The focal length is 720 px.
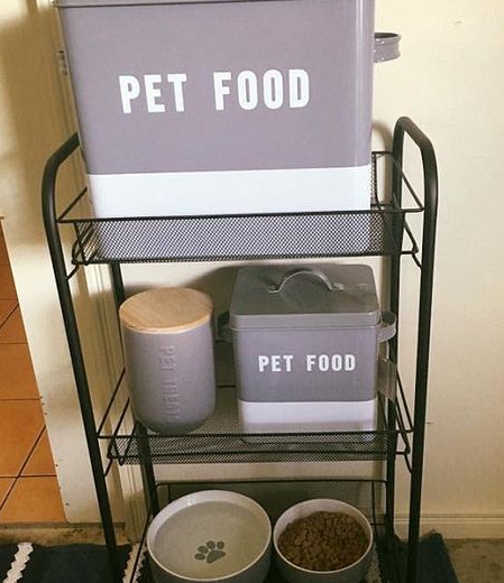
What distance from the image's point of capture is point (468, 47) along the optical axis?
1.09 m

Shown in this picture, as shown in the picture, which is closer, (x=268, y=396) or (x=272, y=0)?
(x=272, y=0)

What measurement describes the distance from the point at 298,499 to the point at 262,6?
101 centimetres

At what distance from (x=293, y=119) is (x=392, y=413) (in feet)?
1.93

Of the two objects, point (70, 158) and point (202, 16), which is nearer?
point (202, 16)

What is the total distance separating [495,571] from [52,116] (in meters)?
1.19

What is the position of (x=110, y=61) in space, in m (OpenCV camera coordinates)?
(-0.17, -0.27, 0.85)

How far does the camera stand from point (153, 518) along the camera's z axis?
1414 millimetres

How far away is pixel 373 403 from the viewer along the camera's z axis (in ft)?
3.51

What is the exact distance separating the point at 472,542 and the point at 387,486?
25cm

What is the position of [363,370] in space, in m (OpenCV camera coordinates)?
(0.16, 0.12, 1.04)

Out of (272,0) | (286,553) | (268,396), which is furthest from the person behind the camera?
(286,553)

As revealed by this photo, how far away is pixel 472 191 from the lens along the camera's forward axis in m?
1.19

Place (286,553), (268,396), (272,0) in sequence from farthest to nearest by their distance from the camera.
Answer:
(286,553) → (268,396) → (272,0)

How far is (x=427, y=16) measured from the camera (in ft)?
3.53

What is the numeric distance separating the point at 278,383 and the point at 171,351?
167 millimetres

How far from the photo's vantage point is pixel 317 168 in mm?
896

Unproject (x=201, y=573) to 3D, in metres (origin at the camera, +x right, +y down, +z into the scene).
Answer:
(-0.09, 0.51, 1.29)

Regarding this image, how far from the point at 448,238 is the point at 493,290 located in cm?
13

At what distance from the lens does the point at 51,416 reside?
143cm

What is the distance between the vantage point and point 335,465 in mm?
1448

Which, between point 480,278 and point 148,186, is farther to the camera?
point 480,278

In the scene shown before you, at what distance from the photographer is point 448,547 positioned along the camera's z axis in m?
1.48
